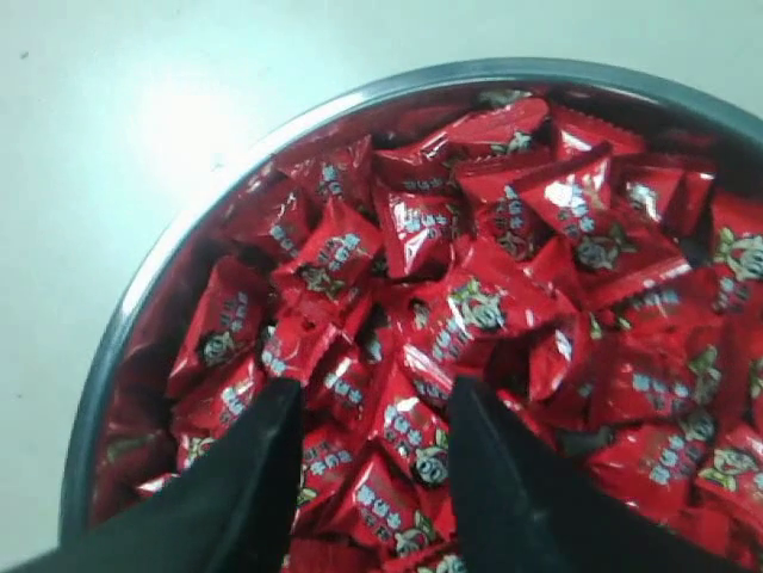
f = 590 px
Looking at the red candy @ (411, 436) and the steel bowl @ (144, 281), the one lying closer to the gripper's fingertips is the red candy.
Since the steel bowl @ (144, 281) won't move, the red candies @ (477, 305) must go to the left in the image to meet it.
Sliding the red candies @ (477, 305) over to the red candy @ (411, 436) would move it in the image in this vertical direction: down.
